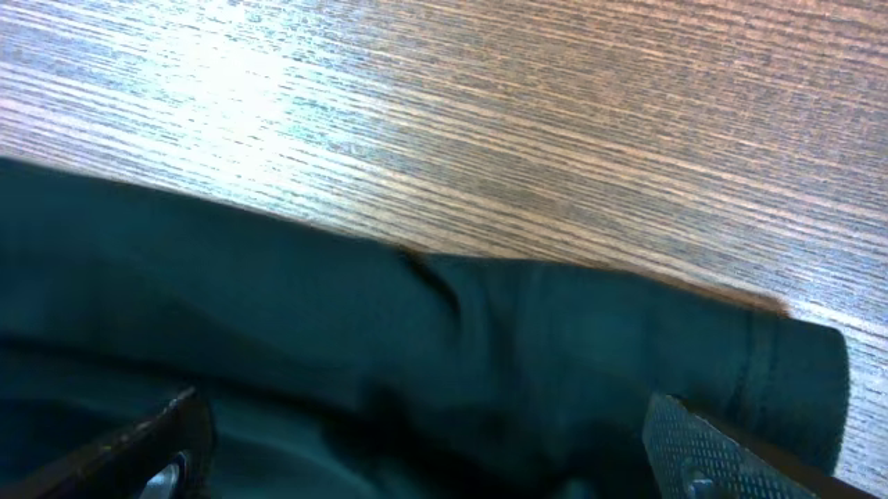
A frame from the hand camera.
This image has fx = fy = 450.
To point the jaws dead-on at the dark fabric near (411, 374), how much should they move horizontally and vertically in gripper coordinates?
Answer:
left by 0.9 cm / down by 2.5 cm
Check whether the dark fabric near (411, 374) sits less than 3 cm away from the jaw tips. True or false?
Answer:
false
